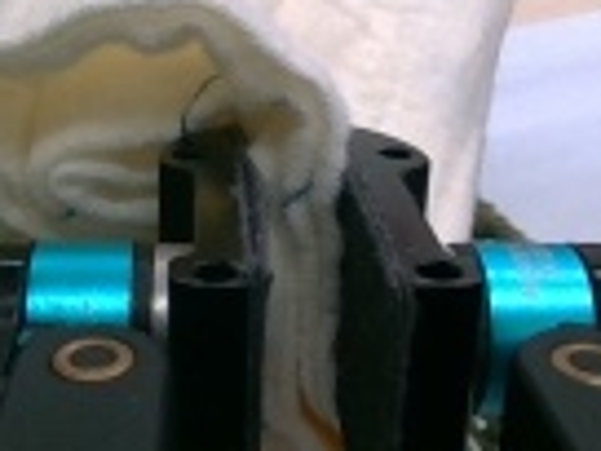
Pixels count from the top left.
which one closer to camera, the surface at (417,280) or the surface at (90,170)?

The surface at (417,280).

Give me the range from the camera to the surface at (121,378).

7 centimetres.

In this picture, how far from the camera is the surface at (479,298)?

8 centimetres.

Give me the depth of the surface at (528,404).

7 centimetres.

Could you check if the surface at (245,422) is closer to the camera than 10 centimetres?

Yes.

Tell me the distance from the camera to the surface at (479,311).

8 centimetres.

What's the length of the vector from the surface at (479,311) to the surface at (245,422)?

2 centimetres.

